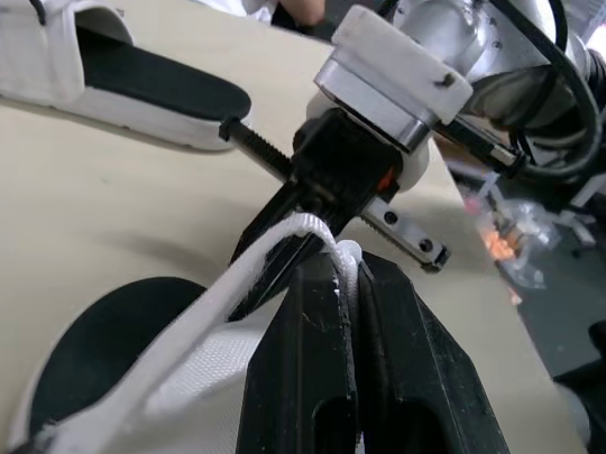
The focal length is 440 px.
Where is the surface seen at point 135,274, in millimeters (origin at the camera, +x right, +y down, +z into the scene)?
(-82, 23, 213)

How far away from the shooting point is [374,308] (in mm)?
71

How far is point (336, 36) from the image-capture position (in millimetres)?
181

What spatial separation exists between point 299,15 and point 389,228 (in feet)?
2.91

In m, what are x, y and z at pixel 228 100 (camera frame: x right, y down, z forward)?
(-0.056, -0.094, 0.330)

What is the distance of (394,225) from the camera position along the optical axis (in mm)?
209

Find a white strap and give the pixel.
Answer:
(230, 283)

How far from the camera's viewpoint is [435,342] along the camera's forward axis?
0.07 meters

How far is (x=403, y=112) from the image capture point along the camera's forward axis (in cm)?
18.1

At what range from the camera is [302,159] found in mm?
194

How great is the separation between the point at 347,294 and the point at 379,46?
0.417 feet

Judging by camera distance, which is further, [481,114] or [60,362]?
[481,114]

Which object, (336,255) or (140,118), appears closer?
(336,255)

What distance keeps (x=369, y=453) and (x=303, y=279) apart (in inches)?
1.14

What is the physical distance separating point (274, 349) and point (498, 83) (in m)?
0.22

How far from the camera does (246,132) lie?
20.9 cm

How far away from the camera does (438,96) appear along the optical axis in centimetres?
17.5

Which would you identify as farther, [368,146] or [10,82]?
[10,82]
